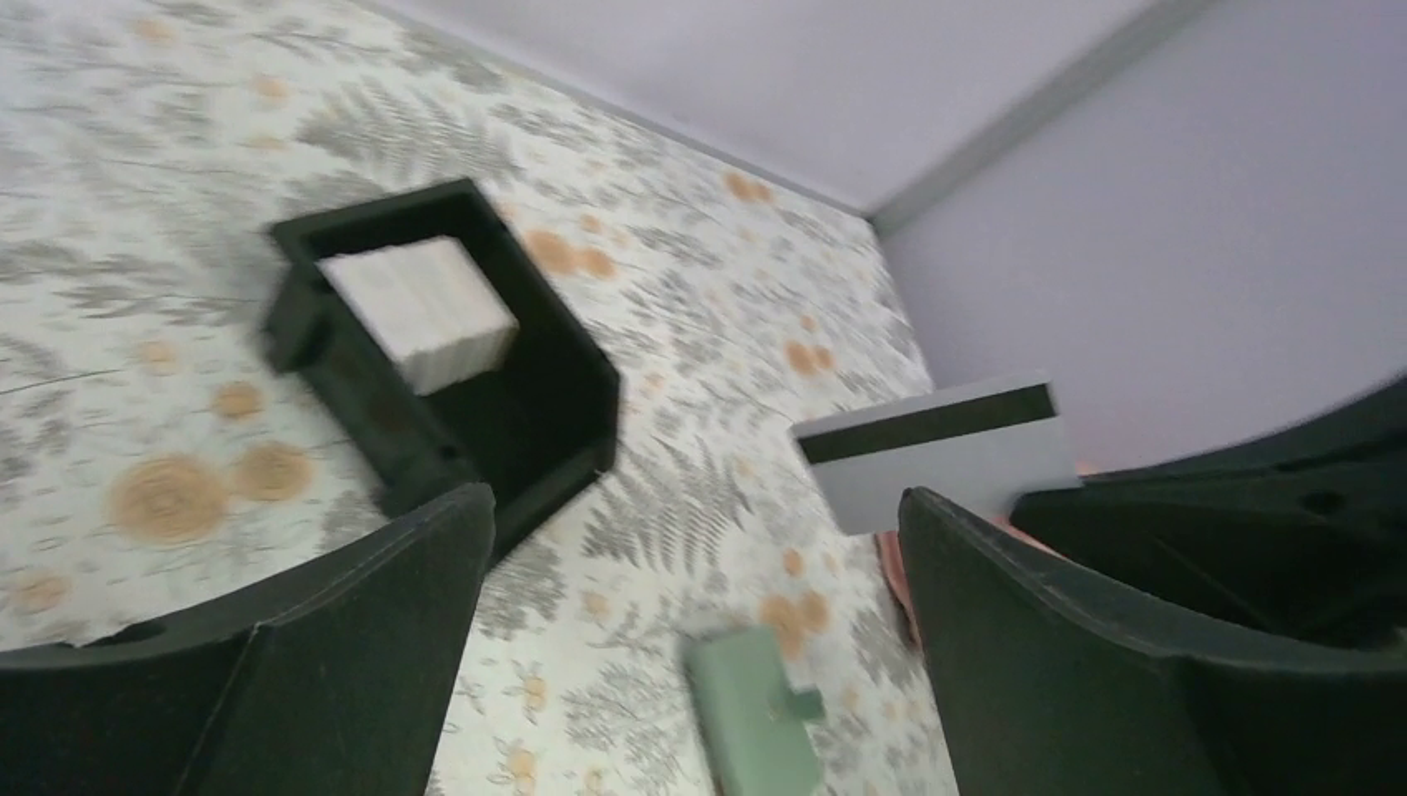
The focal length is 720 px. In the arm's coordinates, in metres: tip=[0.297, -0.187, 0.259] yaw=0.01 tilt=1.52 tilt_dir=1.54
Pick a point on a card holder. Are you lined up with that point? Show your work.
Card holder: at (755, 705)
Going straight down, the gripper lands at: (332, 715)
Error right in the image ≈ 0.235 m
Error up in the image ≈ 0.038 m
Image right, in the arm's axes = (cos(yaw), sin(yaw)) = (cos(0.01), sin(0.01)) = (1.000, 0.010)
Image up, in the arm's axes = (-sin(yaw), cos(yaw)) = (-0.010, 1.000)
Move = error right × image right + error up × image up = 0.235 × (1.000, 0.010) + 0.038 × (-0.010, 1.000) = (0.235, 0.040) m
New position = tip + move = (0.297, -0.187) + (0.235, 0.040) = (0.532, -0.147) m
Length of the move = √(0.235² + 0.040²) = 0.238 m
Lined up (within 0.02 m)? 0.238 ≥ 0.02, so no
